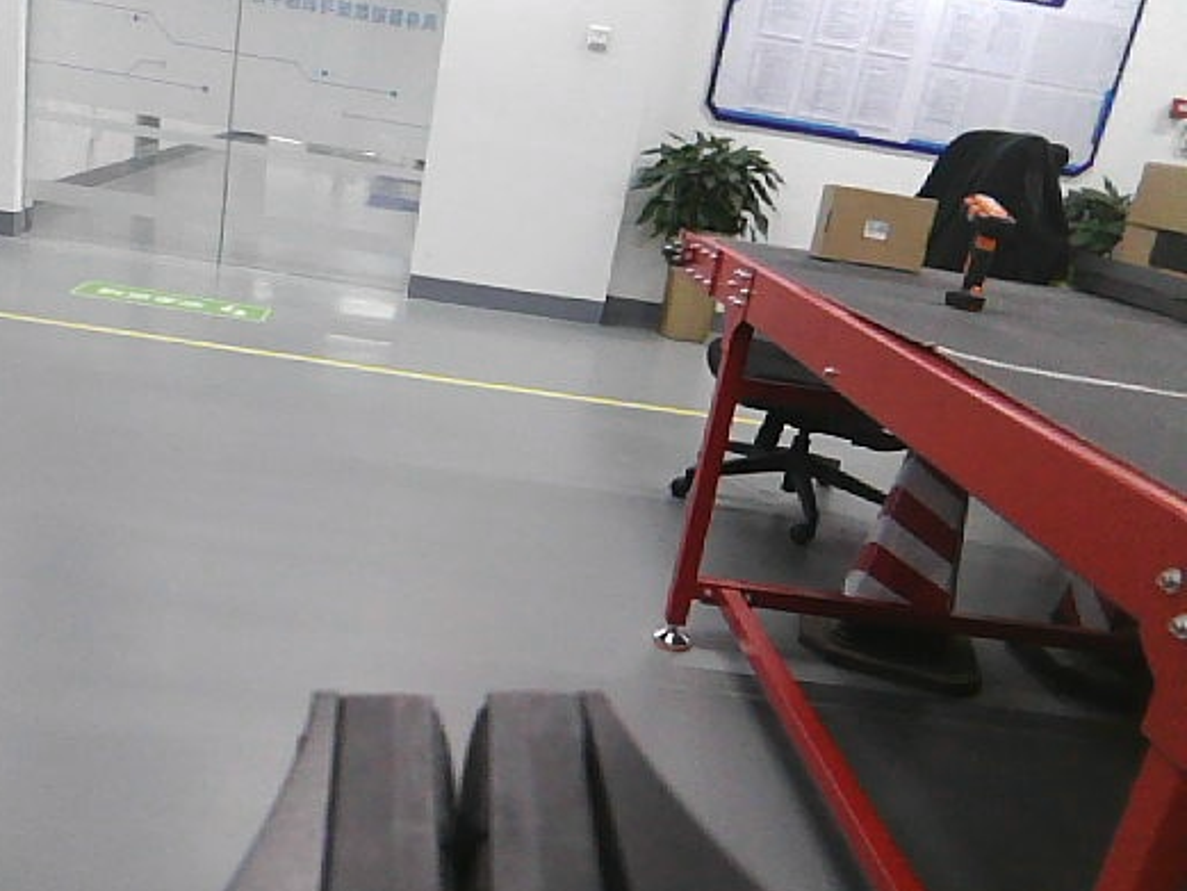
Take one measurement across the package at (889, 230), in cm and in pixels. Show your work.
Physical size ≈ 23.6 cm
Edges: (819, 219), (928, 236)
Size in pixels = √((928 - 819)² + (236 - 219)²) = 110 px
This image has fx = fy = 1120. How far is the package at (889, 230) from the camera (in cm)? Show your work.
Depth = focal length · physical size / size in pixels = 1120 · 23.6 / 110 = 240.3 cm
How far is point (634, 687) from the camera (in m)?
2.061
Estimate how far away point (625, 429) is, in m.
3.643
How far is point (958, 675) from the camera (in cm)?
219.3
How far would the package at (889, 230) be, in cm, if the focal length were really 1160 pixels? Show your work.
Depth = focal length · physical size / size in pixels = 1160 · 23.6 / 110 = 248.9 cm
